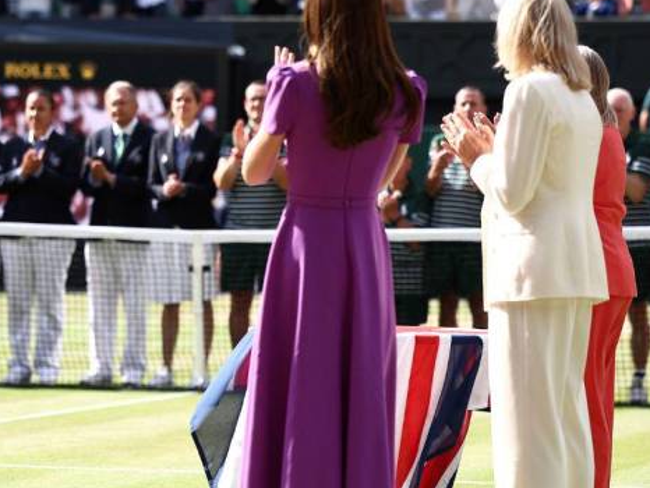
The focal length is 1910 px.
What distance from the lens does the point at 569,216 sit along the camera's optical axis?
6993 mm

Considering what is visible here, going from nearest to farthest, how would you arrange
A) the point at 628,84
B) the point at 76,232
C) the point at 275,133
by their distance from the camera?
the point at 275,133
the point at 76,232
the point at 628,84

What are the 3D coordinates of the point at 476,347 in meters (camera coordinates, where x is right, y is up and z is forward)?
(0.64, -0.44, 8.19)

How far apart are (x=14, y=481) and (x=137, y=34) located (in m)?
18.4

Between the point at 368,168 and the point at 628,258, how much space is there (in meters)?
2.28

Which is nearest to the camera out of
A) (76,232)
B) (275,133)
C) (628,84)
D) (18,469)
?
(275,133)

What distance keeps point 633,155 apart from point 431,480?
9150 millimetres

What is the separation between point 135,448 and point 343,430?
578cm

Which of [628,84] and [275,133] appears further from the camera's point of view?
[628,84]

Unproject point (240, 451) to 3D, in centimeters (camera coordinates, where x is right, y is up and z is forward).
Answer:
(-33, -80, 740)

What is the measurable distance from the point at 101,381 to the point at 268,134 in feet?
31.9

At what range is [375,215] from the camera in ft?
22.9

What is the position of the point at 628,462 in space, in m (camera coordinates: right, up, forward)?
(1.88, -1.35, 11.97)

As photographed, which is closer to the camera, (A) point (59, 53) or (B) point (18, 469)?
(B) point (18, 469)

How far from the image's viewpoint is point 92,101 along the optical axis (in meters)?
28.6

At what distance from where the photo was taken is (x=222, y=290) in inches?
647

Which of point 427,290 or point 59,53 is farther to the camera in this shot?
point 59,53

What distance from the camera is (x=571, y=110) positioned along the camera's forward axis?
275 inches

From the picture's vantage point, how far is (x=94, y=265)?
16.4 m

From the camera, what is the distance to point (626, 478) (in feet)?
37.0

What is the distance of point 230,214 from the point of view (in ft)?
55.0

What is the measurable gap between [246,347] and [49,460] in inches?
177

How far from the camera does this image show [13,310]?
16.6 m
